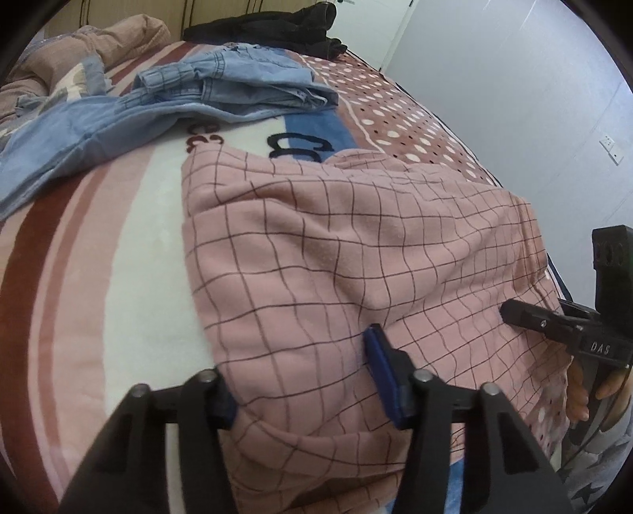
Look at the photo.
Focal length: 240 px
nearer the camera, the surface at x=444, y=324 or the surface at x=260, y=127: the surface at x=444, y=324
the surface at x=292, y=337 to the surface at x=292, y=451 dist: 4.8 cm
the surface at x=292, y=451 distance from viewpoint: 7.5 cm
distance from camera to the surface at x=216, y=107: 20.1 cm
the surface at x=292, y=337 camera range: 8.7 cm
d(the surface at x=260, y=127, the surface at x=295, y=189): 17.0 cm
